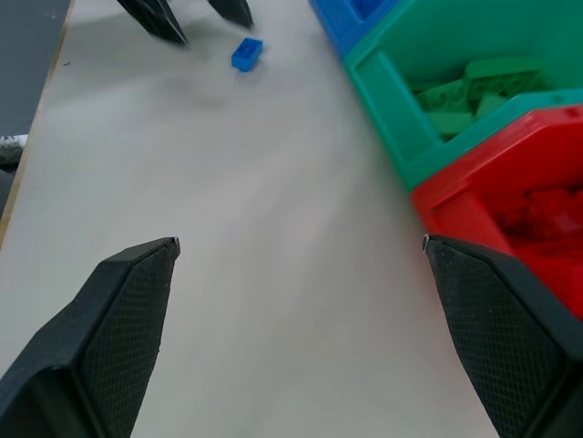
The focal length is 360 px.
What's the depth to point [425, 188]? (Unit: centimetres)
18.4 centimetres
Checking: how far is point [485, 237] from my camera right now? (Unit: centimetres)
16.4 centimetres
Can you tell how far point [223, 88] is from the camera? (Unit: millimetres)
282 millimetres
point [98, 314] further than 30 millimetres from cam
yes
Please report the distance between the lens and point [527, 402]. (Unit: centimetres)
6.1 centimetres
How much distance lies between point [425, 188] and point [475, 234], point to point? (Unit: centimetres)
3.3 centimetres
